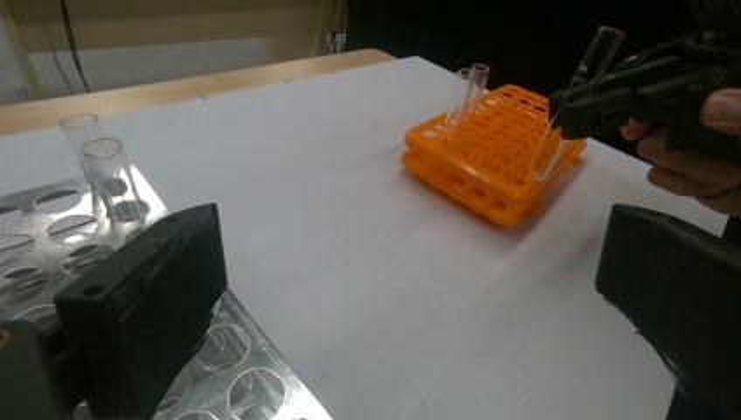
viewer distance to the orange rack: 33 cm
the test tube near (107, 160) span: 4 cm
